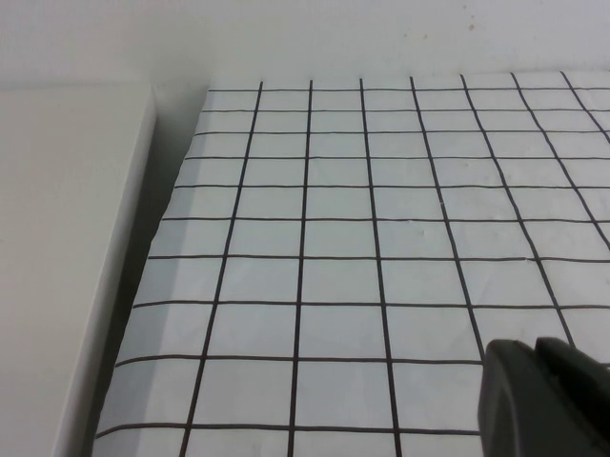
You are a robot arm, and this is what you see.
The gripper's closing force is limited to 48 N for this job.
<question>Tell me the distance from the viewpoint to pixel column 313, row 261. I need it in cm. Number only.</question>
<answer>37.6</answer>
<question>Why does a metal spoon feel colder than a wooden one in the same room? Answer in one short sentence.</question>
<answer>Metal conducts heat away from your hand faster than wood does.</answer>
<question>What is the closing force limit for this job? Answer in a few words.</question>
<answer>48 N</answer>
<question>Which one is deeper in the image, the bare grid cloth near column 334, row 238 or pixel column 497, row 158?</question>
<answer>pixel column 497, row 158</answer>
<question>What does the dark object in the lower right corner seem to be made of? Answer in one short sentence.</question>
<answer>It seems to be made of dark plastic or rubber.</answer>
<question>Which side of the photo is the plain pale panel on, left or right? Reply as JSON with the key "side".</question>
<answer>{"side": "left"}</answer>
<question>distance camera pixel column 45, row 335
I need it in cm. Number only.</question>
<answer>33.5</answer>
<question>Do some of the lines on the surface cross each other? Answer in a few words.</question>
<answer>Yes, they cross.</answer>
